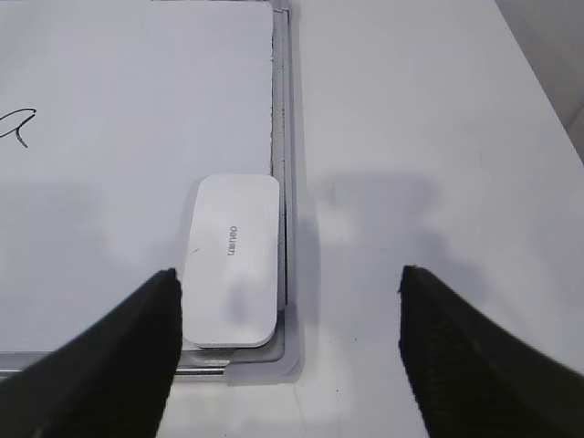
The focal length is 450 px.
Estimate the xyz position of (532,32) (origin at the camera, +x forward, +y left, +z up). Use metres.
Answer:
(0.696, -0.367, 0.262)

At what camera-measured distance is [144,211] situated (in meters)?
0.355

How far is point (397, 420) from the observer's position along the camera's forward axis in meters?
0.279

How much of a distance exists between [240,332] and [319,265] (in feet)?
0.299

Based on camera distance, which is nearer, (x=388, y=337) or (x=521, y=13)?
(x=388, y=337)

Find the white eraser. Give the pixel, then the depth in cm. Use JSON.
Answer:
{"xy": [233, 260], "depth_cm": 29.2}

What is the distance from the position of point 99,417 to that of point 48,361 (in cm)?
1.4

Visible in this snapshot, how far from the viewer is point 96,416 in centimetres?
7.1

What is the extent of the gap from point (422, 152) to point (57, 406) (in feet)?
1.250

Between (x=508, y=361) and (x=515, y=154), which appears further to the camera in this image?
(x=515, y=154)

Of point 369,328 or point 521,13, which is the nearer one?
point 369,328

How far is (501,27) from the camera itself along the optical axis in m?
0.517

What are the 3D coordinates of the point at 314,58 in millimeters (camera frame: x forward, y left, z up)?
(481, -22, 154)

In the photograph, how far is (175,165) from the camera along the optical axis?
383 mm

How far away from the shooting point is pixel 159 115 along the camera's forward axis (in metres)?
0.419

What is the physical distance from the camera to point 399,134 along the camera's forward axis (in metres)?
0.419

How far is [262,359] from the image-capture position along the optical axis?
0.279m

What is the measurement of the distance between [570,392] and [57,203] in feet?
1.217
